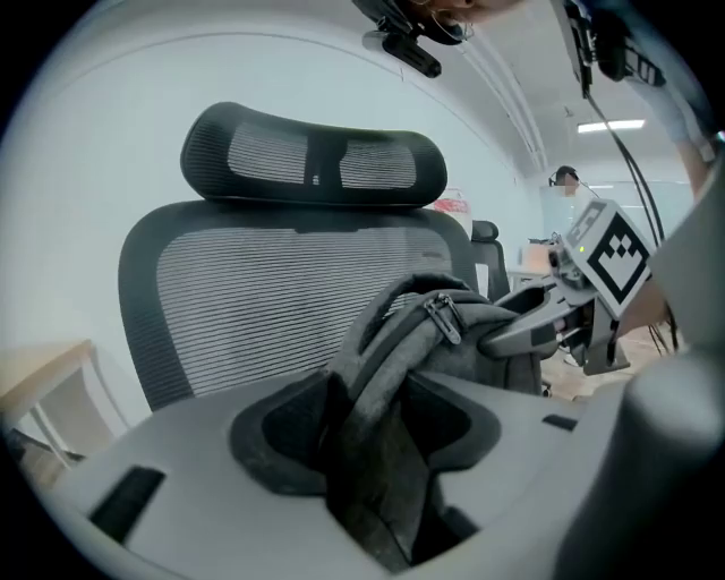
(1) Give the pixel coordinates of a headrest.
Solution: (310,158)
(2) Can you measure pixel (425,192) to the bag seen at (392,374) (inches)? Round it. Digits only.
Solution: 11
